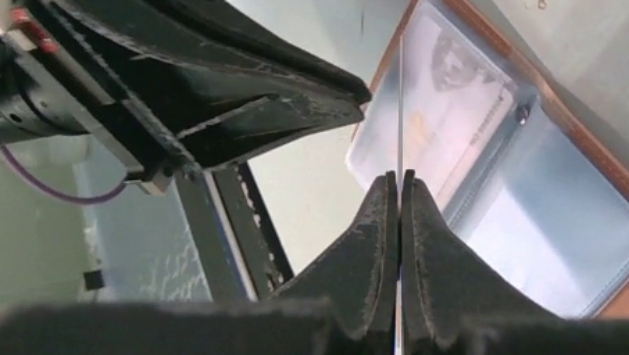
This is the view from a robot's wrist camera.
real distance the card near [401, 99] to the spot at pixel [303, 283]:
7.0 inches.
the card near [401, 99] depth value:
10.0 inches.
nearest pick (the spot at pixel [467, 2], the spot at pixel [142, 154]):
The spot at pixel [467, 2].
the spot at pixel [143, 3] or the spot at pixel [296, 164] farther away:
The spot at pixel [296, 164].
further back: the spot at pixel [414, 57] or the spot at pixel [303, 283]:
The spot at pixel [414, 57].
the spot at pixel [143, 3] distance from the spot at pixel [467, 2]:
5.0 inches.
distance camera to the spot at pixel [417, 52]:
9.5 inches.
